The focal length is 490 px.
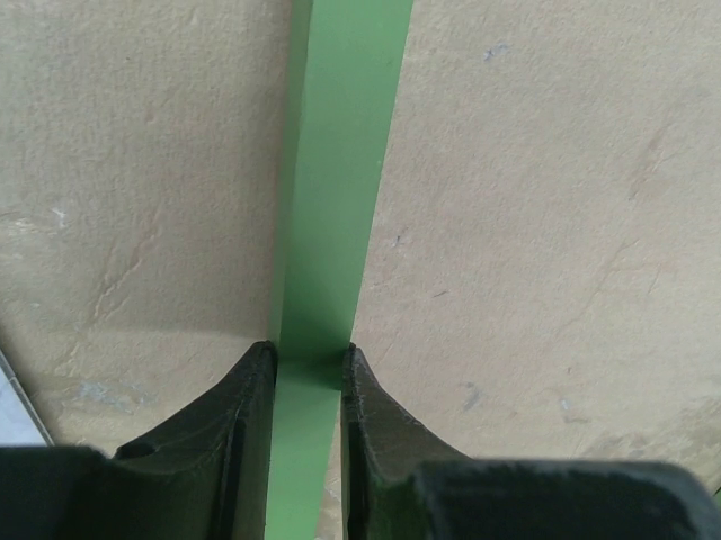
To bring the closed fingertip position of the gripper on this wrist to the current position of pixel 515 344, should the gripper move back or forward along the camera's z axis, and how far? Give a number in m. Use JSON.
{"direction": "forward", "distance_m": 0.045}

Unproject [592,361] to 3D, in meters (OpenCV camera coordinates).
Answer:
(0.100, 0.040, 0.214)

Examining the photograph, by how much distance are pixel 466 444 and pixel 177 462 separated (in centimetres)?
18.2

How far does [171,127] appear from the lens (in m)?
0.111

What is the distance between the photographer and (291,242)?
0.389 ft

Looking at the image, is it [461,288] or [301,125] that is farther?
[461,288]

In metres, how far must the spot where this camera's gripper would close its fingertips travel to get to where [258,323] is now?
0.019

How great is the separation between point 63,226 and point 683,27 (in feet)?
0.574

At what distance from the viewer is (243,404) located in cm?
9.3

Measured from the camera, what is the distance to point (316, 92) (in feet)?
0.339

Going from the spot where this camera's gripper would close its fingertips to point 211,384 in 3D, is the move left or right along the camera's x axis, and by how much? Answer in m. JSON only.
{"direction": "left", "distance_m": 0.033}

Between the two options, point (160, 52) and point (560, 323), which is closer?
point (160, 52)

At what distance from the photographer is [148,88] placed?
105mm

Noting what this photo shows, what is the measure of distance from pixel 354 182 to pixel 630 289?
0.447 feet

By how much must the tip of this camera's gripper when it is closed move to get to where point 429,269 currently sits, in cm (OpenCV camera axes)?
(3.8, -2.6, 1.1)

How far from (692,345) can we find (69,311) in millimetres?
257

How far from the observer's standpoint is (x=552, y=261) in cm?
17.3

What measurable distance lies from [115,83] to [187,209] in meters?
0.034

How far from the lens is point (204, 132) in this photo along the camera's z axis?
0.375 ft

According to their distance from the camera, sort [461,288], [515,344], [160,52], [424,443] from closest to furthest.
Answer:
[424,443] < [160,52] < [461,288] < [515,344]

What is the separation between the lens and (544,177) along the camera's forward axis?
0.501 feet

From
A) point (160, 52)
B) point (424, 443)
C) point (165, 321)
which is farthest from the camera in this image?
point (165, 321)

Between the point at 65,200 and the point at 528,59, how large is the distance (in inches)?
4.84

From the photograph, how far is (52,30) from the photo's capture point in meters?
0.094

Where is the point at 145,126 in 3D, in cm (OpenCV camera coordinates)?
(-5.0, -3.3, 11.0)

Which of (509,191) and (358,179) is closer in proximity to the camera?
(358,179)

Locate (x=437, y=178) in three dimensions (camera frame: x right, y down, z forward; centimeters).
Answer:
(2.2, -2.6, 14.1)
